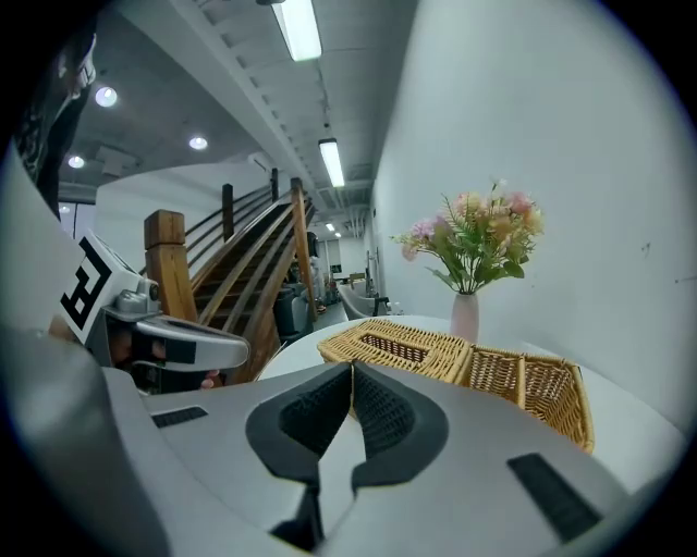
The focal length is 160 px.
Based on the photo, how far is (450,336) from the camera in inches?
8.14

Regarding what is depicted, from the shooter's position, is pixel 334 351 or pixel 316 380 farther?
pixel 334 351

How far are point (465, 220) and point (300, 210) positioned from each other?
2.72 meters

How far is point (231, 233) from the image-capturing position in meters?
2.69

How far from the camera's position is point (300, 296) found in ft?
6.93

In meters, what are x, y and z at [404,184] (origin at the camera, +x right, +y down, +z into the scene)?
(0.419, -0.775, 1.183)

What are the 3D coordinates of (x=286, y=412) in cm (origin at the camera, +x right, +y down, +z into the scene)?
(-2.5, 5.1, 5.1)

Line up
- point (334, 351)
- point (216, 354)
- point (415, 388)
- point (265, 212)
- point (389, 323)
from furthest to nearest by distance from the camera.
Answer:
point (265, 212) → point (389, 323) → point (334, 351) → point (216, 354) → point (415, 388)

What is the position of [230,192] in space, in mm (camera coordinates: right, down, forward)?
(-2424, -1768, 2609)

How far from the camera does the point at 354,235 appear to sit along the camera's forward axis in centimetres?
408.7

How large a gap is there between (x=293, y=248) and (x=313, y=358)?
2.39m

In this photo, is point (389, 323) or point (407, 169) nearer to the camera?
point (389, 323)

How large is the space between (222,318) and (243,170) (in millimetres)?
3652

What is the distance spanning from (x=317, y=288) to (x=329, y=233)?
1.57m

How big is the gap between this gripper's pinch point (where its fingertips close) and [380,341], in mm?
146

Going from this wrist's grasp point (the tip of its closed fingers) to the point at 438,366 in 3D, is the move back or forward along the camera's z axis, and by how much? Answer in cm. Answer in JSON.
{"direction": "forward", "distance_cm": 4.9}

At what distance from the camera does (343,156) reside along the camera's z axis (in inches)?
93.82

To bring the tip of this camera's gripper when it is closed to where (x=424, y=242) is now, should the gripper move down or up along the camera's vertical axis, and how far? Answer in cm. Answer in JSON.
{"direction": "up", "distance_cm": 12.6}

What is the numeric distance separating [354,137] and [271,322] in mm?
2696

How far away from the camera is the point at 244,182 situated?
10.247 ft

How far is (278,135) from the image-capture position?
1491mm

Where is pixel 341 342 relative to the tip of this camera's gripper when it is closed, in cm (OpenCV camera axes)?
(-0.9, 3.9, 13.3)

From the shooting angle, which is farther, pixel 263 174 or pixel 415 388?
pixel 263 174

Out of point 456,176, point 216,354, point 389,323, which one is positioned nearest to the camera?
point 216,354

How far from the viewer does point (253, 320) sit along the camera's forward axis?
4.379ft

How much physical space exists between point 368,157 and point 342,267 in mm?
2494

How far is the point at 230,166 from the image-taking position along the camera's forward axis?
8.604 feet
